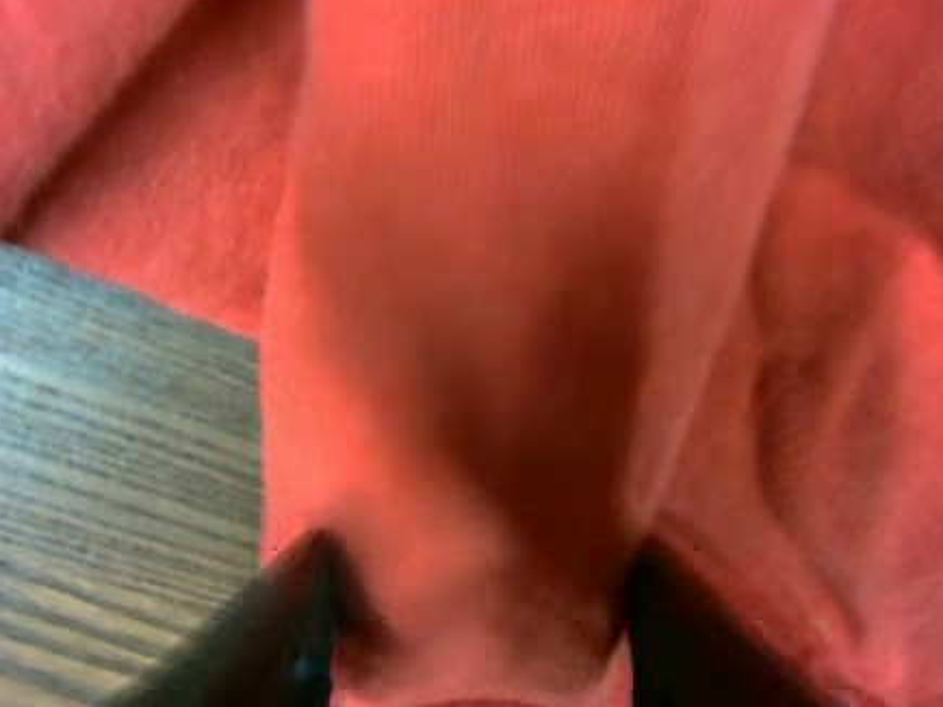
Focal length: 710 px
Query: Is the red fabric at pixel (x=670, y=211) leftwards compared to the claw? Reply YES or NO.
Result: NO.
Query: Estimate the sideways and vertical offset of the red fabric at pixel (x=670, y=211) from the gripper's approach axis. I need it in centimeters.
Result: 2.2 right, then 4.8 up
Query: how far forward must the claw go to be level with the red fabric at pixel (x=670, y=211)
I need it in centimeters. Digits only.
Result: 0.5
